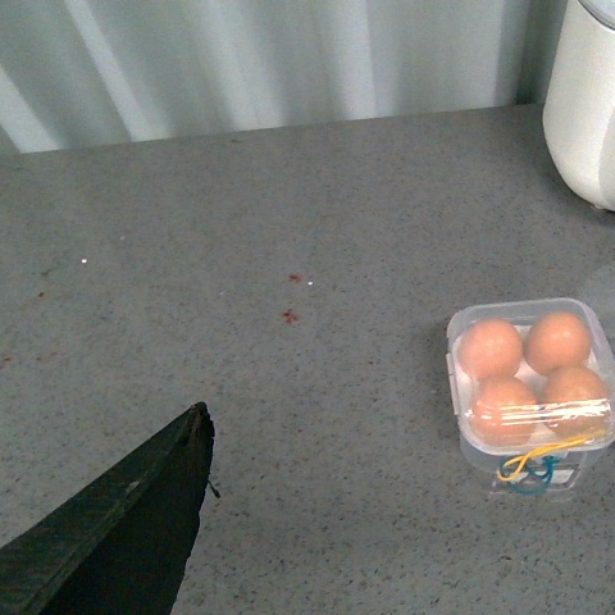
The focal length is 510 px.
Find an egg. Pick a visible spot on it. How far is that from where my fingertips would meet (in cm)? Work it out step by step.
Where the fingertips would meet: pixel (416, 423), depth ≈ 10.2 cm
Egg: pixel (559, 340), depth ≈ 32.8 cm
Forward = object depth - fingertip depth = 32.8 - 10.2 = 22.6 cm
Right of the fingertips ≈ 11.2 cm
Down from the fingertips ≈ -0.5 cm
Distance = sqrt(forward^2 + right^2 + down^2) = sqrt(22.6^2 + 11.2^2 + (-0.5)^2) = 25.2 cm
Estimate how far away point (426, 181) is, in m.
0.564
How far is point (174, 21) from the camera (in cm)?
57.6
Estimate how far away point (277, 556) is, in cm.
30.7
